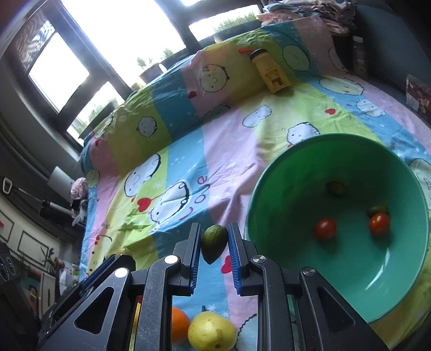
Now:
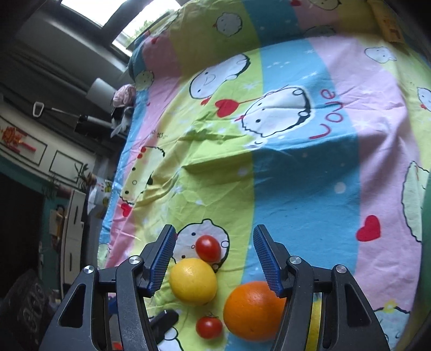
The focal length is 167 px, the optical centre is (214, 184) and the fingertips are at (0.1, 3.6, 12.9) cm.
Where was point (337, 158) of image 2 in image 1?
[198, 227]
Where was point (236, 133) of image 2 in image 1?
[148, 223]
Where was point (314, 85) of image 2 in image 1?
[193, 176]
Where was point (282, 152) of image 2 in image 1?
[166, 232]
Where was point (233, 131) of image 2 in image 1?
[146, 221]
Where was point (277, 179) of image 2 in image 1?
[168, 248]
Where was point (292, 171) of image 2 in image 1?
[174, 241]
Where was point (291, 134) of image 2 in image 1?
[172, 219]
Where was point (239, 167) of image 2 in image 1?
[148, 244]
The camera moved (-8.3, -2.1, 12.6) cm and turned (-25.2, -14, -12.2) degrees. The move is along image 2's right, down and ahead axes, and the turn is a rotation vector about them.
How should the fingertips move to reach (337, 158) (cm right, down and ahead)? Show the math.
Match in image 1: (198, 227)
Lens distortion: too large to triangulate
Depth by eye ≈ 12.6 cm
Right of the camera ≈ 11.9 cm
Down from the camera ≈ -2.6 cm
Offset = (right, down, depth) - fingertips = (11.9, -2.6, 12.6) - (0.1, 3.6, 12.9) = (11.8, -6.2, -0.3) cm
Between the fingers? no
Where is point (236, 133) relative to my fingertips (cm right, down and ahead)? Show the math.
Match in image 1: (148, 223)
Lens distortion: too large to triangulate
Depth by eye ≈ 21.2 cm
Right of the camera ≈ 3.0 cm
Down from the camera ≈ -6.8 cm
Offset = (right, down, depth) - fingertips = (3.0, -6.8, 21.2) - (0.1, 3.6, 12.9) = (2.9, -10.4, 8.3) cm
Between the fingers? no
